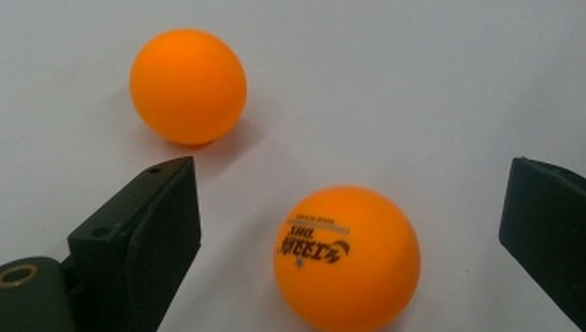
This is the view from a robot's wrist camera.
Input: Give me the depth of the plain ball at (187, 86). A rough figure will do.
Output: The camera is 13 centimeters from the plain ball at (187, 86).
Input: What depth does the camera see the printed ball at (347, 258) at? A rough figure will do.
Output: It's about 9 centimeters away.
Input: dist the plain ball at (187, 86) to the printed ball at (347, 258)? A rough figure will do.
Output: Around 8 centimeters.
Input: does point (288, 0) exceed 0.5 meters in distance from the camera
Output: no
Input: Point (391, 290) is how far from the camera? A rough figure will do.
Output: Maybe 9 centimeters.
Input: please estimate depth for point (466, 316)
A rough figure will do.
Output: It's roughly 12 centimeters from the lens.
